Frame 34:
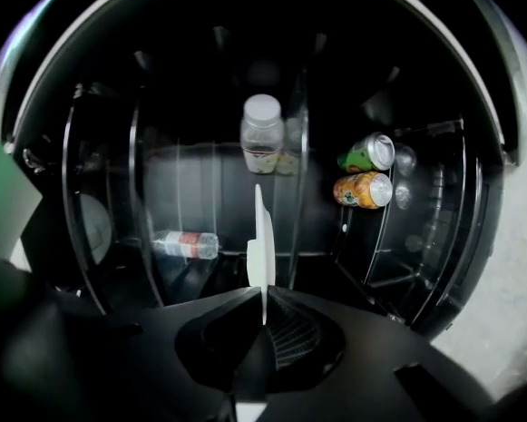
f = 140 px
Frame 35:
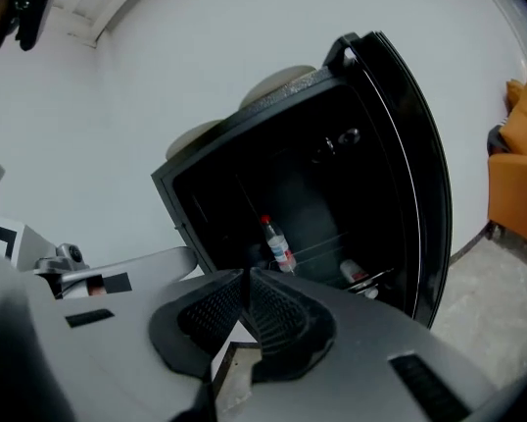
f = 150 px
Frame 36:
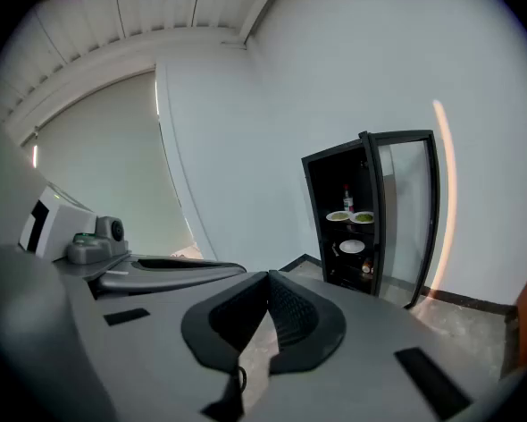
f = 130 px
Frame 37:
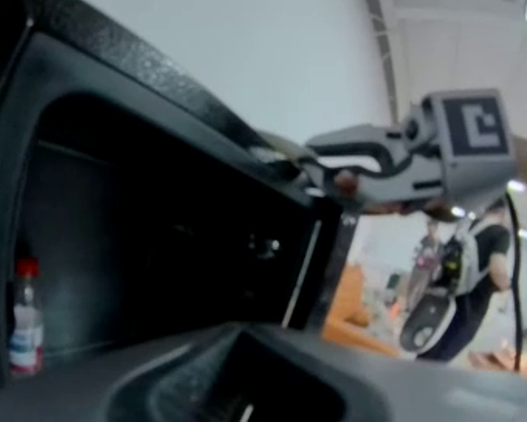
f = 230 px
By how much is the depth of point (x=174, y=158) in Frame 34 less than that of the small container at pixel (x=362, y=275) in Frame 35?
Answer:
12.8 centimetres
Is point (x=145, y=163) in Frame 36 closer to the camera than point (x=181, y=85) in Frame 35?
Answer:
no
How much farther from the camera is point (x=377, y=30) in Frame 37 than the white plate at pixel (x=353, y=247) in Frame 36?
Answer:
96.2 centimetres
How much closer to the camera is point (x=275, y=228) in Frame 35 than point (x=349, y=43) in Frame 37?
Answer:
75.6 centimetres
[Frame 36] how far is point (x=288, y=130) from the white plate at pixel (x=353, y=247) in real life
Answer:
about 107.5 centimetres
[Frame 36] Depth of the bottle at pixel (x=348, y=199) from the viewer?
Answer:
about 79.3 centimetres
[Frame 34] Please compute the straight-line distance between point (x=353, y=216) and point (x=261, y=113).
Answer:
about 29.8 centimetres
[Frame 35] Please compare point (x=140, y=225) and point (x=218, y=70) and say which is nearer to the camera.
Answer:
point (x=218, y=70)
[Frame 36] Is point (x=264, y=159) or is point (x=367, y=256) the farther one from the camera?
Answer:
point (x=264, y=159)
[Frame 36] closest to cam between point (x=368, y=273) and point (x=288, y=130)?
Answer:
point (x=368, y=273)
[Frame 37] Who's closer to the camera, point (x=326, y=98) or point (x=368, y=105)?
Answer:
point (x=326, y=98)
